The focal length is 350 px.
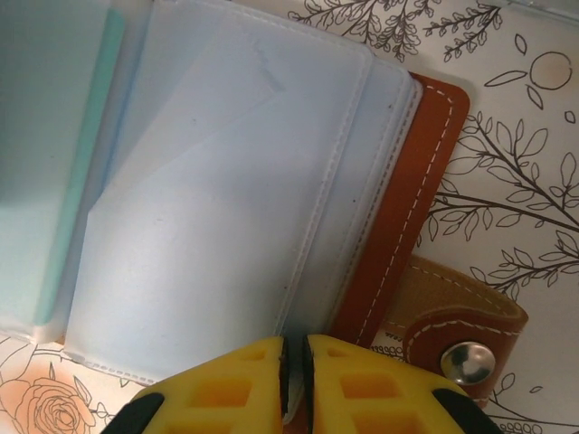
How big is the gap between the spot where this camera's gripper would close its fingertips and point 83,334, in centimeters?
6.1

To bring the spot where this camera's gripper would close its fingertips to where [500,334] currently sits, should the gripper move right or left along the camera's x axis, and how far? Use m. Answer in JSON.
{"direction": "right", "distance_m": 0.044}

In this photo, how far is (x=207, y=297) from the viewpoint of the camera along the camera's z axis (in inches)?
3.61

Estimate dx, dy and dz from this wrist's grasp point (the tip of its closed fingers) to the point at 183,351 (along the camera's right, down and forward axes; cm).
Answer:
(-3.1, 0.1, 0.2)

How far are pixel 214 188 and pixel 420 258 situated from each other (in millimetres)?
54

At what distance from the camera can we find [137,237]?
0.305ft

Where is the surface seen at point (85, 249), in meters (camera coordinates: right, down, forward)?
(-0.057, 0.009, 0.097)

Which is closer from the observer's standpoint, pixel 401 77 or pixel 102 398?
pixel 401 77

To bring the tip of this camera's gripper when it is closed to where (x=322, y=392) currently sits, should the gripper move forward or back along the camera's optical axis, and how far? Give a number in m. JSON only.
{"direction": "back", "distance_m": 0.030}

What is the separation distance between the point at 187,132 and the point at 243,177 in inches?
0.72

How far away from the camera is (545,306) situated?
87 millimetres

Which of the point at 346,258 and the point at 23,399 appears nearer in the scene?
the point at 346,258

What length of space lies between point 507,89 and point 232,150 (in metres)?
0.068

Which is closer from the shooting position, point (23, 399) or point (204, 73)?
point (204, 73)

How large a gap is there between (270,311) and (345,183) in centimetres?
3.7

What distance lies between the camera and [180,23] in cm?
8.5

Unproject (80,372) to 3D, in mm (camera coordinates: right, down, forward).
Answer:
(-67, 49, 110)

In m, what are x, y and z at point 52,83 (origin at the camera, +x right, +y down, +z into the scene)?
(-0.062, -0.034, 0.090)

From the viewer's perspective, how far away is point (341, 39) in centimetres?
8.3

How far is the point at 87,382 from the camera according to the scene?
0.110 metres

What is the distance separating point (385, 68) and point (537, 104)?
38 mm

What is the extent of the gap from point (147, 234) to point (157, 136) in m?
0.025

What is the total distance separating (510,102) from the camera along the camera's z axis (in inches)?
3.32

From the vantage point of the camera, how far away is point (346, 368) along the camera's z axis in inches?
2.81

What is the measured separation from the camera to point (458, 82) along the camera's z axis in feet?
0.282
